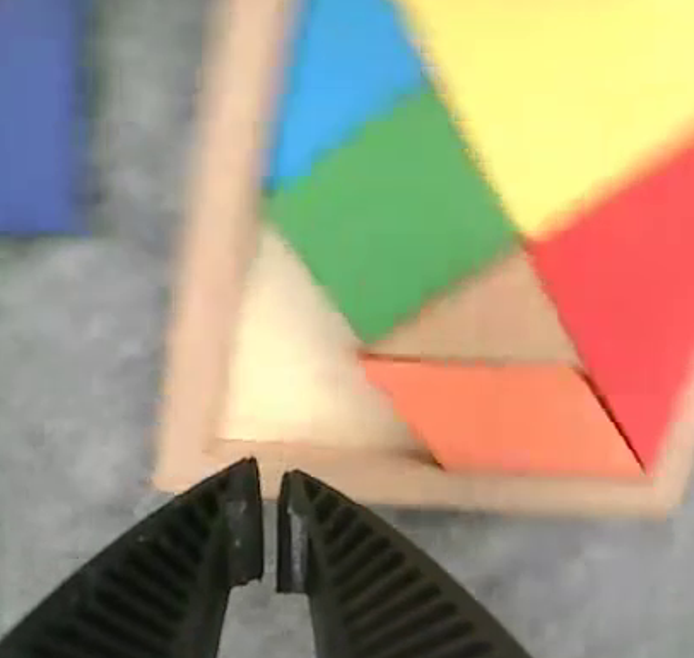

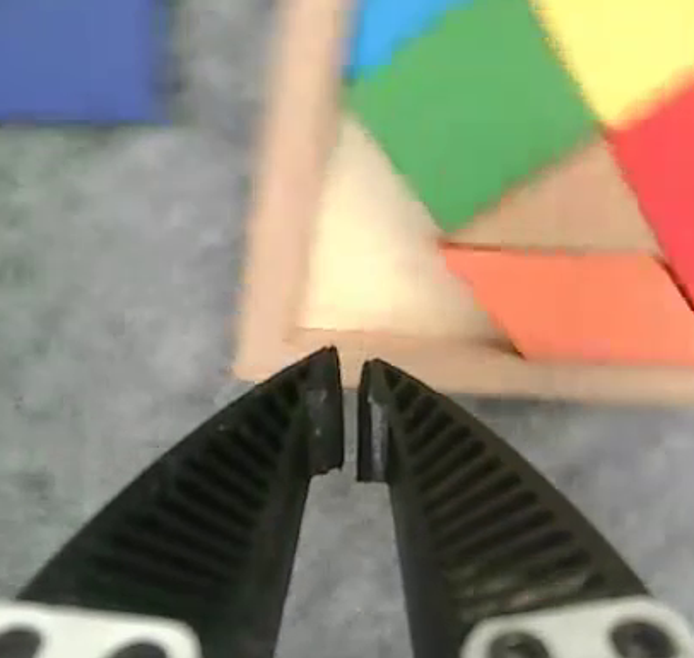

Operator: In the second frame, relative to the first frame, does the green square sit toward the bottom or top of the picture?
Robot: top
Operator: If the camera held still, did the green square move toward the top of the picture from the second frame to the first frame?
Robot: no
